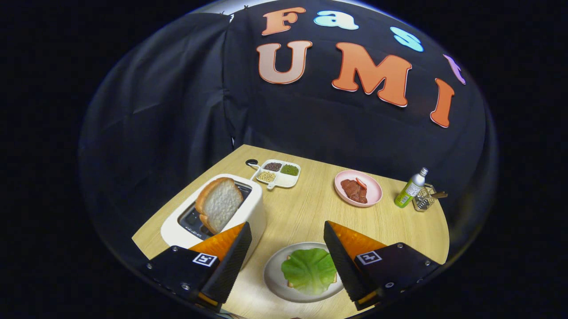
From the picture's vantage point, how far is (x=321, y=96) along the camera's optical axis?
0.608m

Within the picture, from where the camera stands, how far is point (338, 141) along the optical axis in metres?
0.703

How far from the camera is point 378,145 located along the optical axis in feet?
2.015

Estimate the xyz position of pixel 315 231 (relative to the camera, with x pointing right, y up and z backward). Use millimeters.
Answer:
(75, -207, -353)

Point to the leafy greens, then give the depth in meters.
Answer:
[309,270], 0.230 meters

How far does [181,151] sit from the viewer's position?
704 mm

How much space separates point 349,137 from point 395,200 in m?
0.406

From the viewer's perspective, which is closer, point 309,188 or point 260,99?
point 309,188

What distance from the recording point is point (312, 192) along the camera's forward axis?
49.6cm

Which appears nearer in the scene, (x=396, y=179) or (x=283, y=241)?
(x=283, y=241)

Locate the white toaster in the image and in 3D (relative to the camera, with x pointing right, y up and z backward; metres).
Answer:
(253, 212), at (-0.058, -0.091, -0.227)

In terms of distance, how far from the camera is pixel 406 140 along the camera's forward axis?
20.74 inches

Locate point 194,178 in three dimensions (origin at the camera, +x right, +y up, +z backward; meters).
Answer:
(-0.637, -0.104, -0.841)

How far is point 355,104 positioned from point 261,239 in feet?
2.285

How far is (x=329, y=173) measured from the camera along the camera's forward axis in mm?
606

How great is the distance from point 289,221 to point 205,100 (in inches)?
33.95

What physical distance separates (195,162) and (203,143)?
0.153m

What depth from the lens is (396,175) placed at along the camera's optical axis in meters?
0.640

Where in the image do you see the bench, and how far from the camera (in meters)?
(306, 208), 0.428 meters

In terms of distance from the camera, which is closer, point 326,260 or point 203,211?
point 203,211

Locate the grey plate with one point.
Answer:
[274, 277]
